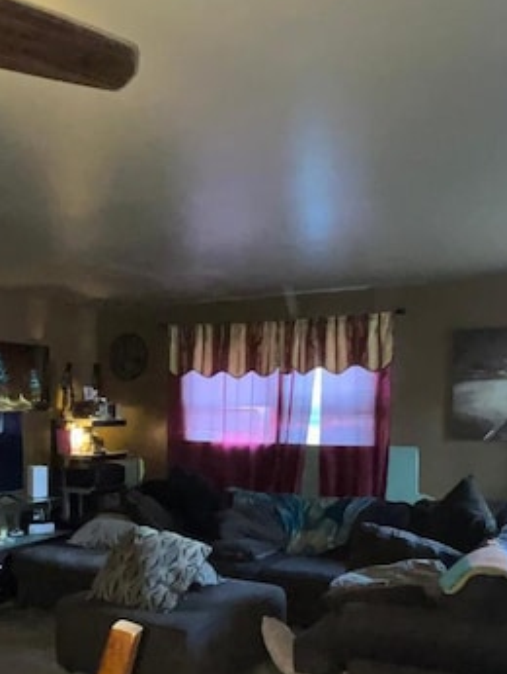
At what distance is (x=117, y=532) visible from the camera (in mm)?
4806

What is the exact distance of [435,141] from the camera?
2.50m

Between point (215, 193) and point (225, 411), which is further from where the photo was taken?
point (225, 411)

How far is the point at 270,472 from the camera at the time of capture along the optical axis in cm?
576

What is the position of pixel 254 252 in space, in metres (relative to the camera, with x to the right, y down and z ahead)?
(0.00, -0.47, 4.26)

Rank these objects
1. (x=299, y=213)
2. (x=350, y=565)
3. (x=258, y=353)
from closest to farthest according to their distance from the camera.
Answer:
(x=299, y=213) → (x=350, y=565) → (x=258, y=353)

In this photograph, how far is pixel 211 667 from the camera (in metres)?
3.26

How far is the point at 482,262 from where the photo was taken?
464 cm

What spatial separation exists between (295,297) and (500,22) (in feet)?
13.7

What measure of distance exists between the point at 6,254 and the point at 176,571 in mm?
2119

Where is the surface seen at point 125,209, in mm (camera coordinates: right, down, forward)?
(-585, -556, 3272)

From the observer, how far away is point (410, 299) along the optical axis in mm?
5485

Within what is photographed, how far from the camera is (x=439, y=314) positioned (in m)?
5.37

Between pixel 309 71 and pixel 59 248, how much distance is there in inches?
95.6

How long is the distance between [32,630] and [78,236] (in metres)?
2.48

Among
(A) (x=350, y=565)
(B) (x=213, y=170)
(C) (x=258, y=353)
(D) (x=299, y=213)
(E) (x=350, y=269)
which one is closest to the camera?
(B) (x=213, y=170)

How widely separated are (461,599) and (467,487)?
1.87 meters

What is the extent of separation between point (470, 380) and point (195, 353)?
2350 mm

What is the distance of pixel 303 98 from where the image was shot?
7.04 feet

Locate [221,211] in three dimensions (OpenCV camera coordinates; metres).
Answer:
(-0.15, -0.55, 3.32)

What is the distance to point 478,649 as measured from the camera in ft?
8.59

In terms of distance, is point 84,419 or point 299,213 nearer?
point 299,213

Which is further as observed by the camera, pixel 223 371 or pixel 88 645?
pixel 223 371
